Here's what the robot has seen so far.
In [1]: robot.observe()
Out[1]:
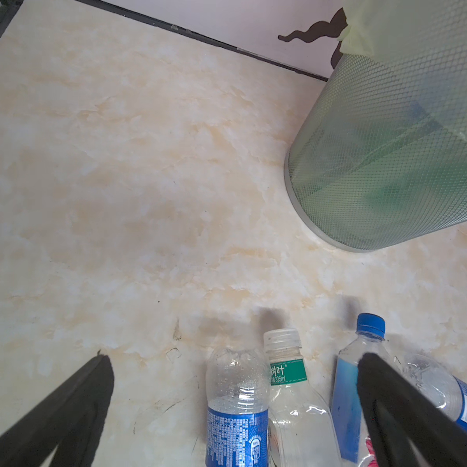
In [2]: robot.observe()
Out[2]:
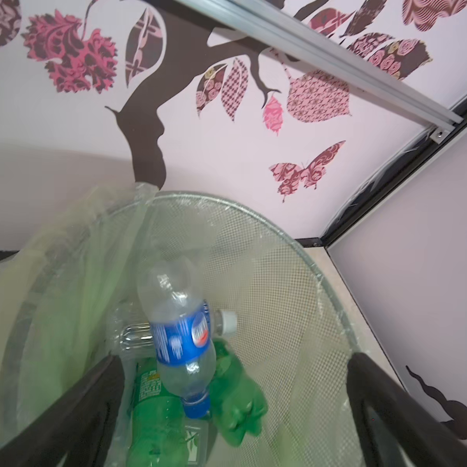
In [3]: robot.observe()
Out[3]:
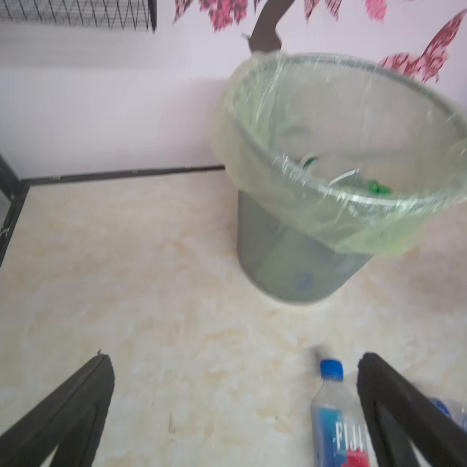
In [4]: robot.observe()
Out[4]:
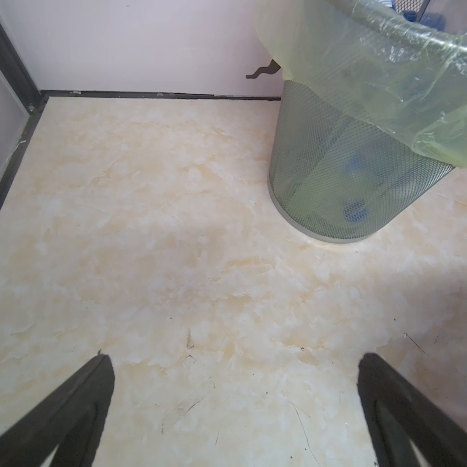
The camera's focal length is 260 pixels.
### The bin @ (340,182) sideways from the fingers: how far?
Right 12.9cm

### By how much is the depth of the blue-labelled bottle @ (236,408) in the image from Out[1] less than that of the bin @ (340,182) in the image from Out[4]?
7.9cm

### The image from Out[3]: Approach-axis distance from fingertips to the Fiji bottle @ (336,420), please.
12.0cm

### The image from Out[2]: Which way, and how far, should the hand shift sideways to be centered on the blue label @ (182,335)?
Left 4.1cm

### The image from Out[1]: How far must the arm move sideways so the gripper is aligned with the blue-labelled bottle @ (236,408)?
Right 0.5cm

